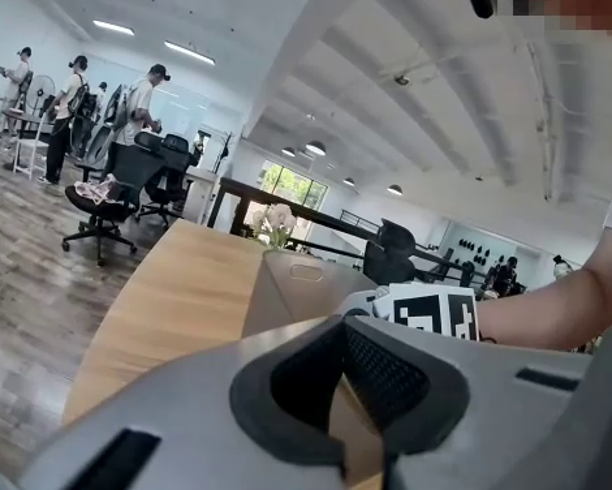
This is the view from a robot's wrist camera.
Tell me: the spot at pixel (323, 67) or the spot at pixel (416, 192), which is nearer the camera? spot at pixel (323, 67)
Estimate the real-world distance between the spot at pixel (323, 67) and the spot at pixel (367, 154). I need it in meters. 3.20
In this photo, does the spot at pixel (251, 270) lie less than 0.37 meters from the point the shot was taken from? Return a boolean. false
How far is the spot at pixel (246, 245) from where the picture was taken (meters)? 1.00
